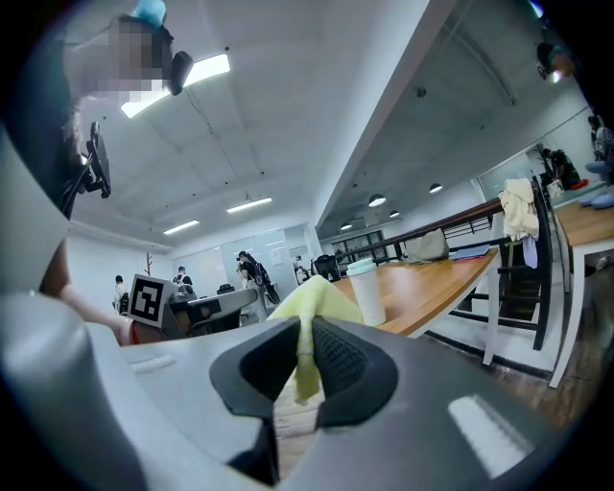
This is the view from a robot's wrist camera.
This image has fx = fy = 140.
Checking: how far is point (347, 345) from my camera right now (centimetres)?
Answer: 6.5 cm
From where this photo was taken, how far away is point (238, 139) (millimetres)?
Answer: 2440 mm
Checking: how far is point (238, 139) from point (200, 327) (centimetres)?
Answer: 347.9 cm
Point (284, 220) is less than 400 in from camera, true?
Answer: yes
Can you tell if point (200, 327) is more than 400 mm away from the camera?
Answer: no
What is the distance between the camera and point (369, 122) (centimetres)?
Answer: 113.8 cm
